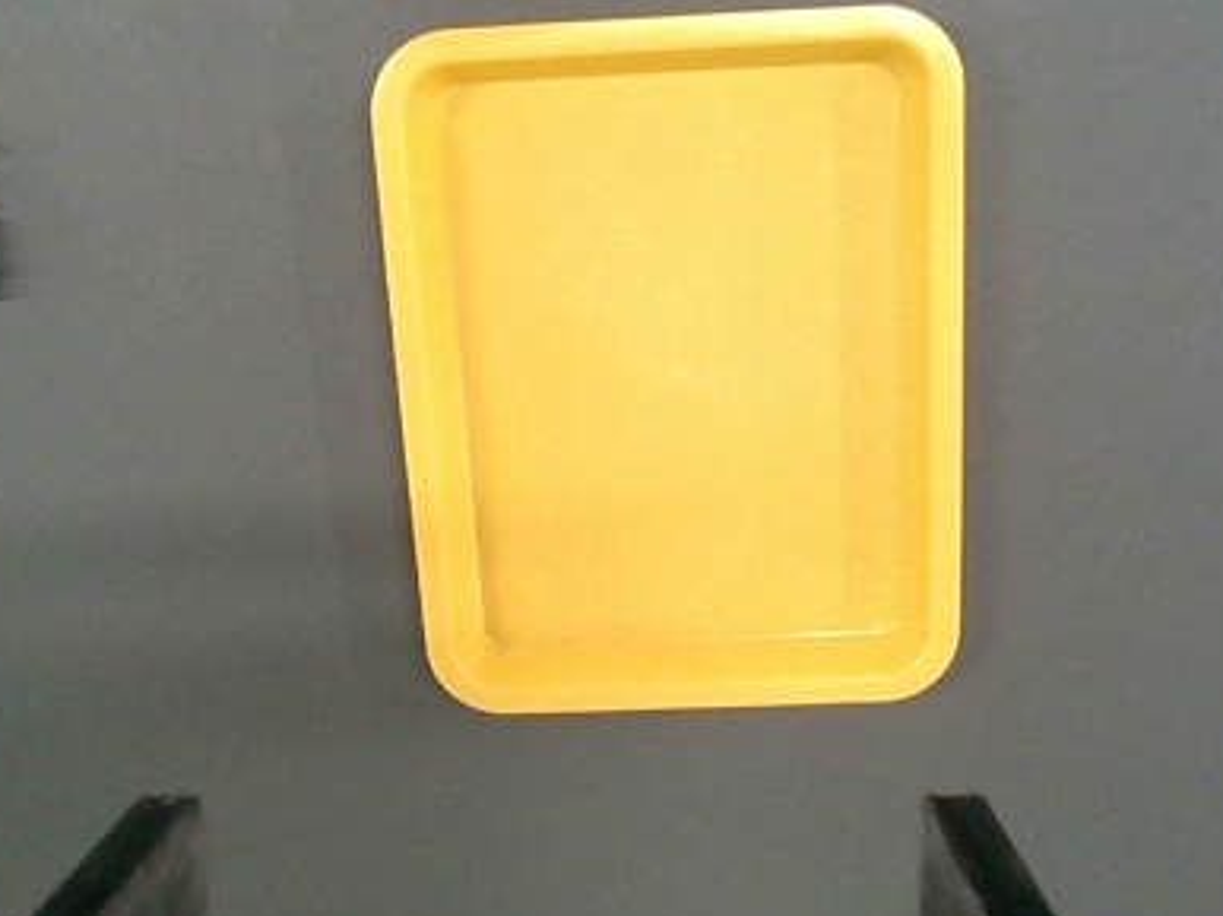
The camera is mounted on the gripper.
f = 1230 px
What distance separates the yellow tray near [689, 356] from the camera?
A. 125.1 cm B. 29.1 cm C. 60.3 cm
C
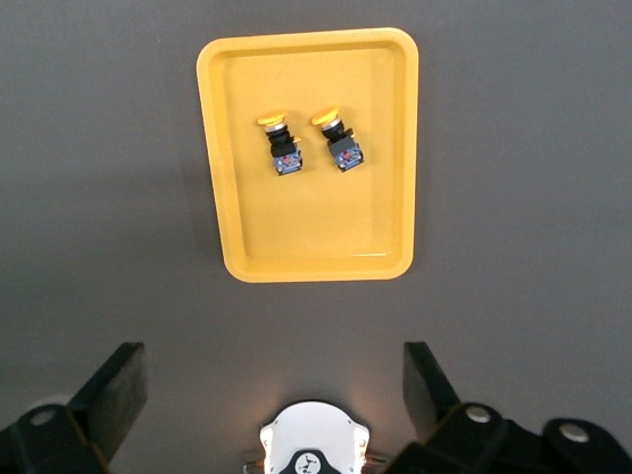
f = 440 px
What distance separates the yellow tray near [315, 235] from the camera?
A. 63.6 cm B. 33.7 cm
A
